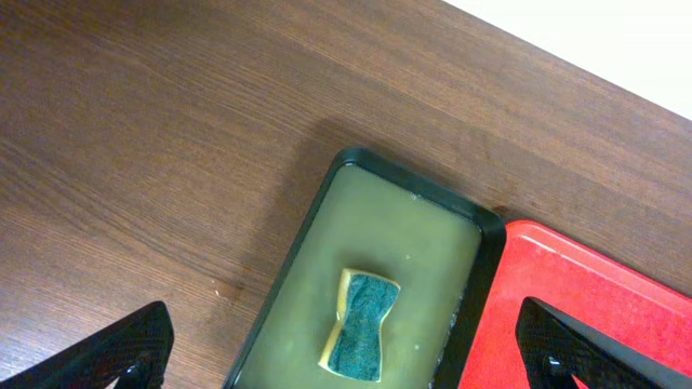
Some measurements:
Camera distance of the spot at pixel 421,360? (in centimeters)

34.4 cm

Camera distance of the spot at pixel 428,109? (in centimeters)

41.0 cm

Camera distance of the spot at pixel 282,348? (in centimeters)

32.8 cm

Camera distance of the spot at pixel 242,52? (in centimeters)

38.8 cm

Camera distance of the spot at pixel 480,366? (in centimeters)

35.3 cm

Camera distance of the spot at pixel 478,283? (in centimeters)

35.2 cm

